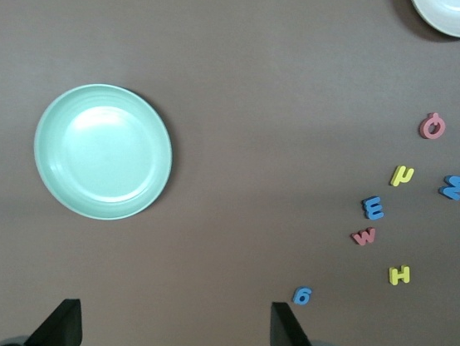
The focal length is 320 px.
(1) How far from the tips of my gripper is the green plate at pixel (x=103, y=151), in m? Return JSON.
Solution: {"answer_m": 0.375}
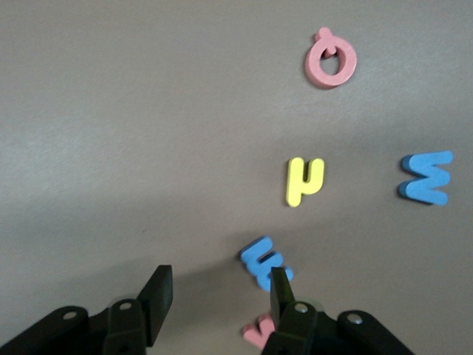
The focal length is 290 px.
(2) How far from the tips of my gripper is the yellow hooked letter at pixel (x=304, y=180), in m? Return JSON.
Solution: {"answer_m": 0.094}
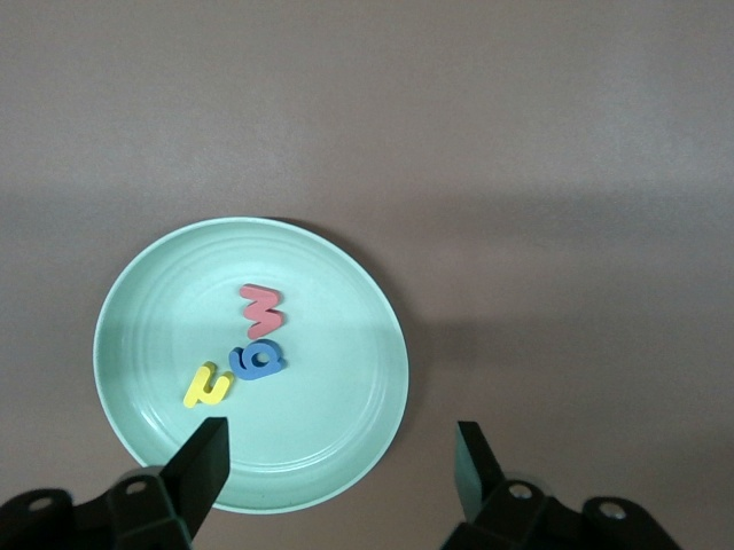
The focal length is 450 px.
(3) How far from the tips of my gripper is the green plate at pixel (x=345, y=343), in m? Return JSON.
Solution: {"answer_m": 0.134}
